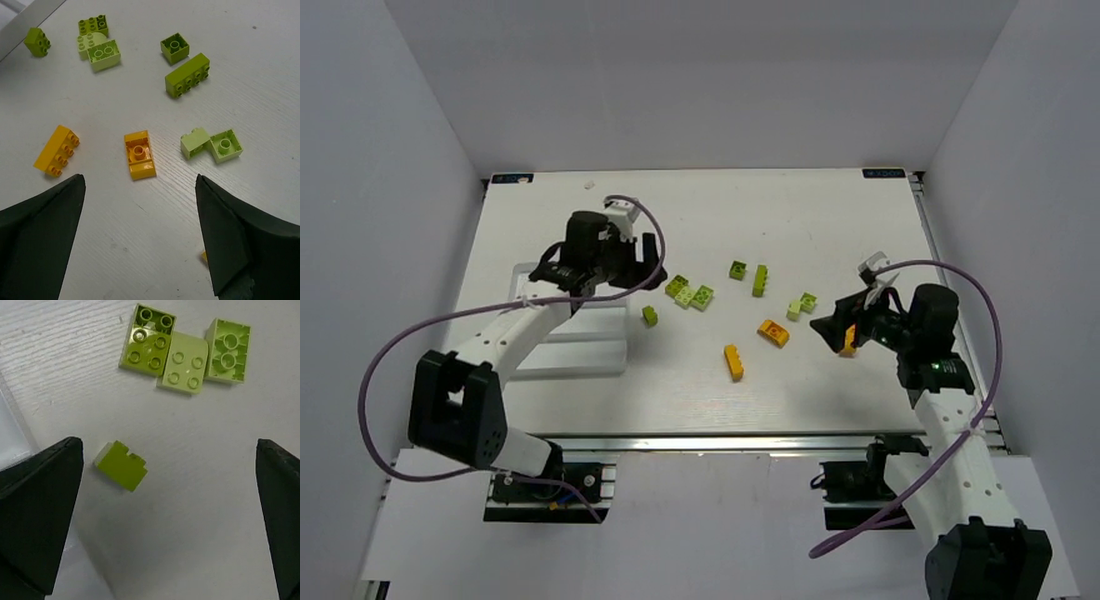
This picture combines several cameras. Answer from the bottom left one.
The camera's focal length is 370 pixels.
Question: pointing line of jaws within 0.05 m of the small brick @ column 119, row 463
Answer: No.

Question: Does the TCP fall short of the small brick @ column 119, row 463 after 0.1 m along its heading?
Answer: No.

